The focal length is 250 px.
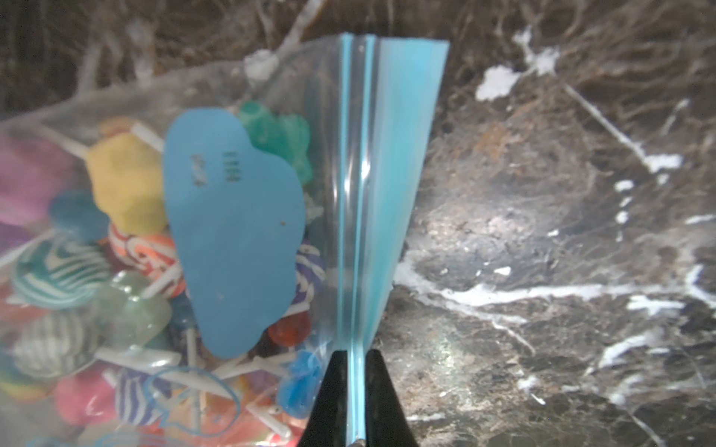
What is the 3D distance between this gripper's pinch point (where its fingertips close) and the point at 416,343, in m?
0.027

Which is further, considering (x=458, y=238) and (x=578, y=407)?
(x=578, y=407)

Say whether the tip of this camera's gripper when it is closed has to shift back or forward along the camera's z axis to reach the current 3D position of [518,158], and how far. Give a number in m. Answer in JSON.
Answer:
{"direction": "back", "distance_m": 0.021}

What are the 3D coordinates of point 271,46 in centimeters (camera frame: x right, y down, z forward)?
(-2.2, -4.3, 6.5)

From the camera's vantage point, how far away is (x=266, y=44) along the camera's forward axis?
0.214 feet

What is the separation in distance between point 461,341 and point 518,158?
70mm

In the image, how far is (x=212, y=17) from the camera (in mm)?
63

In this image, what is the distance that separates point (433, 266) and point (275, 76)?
0.075 metres

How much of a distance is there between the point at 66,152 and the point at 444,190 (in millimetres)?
114

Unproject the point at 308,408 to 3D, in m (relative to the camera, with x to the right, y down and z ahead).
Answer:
(-0.017, 0.065, 0.094)

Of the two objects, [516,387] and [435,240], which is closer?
[435,240]

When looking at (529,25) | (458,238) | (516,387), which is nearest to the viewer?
(529,25)

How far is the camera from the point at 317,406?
0.069 metres

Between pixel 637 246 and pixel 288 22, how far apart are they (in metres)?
0.126

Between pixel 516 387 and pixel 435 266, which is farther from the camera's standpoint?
pixel 516 387

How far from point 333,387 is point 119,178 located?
83mm

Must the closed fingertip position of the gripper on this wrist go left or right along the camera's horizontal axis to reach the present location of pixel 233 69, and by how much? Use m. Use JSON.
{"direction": "left", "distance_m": 0.033}

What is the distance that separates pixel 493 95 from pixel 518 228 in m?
0.041

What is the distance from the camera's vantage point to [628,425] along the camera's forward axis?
0.120 meters

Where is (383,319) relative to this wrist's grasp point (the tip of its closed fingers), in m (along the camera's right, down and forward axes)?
(0.011, -0.015, 0.004)

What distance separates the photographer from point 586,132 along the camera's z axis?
0.071 metres

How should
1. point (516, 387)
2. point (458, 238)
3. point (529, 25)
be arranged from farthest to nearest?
point (516, 387)
point (458, 238)
point (529, 25)

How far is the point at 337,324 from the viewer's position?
95 mm

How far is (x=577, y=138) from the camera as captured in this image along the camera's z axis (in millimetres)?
72

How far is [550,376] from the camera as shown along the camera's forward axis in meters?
0.109

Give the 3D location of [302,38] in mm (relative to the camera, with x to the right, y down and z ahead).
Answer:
(-13, -45, 64)

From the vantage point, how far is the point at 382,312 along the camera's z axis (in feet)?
0.320
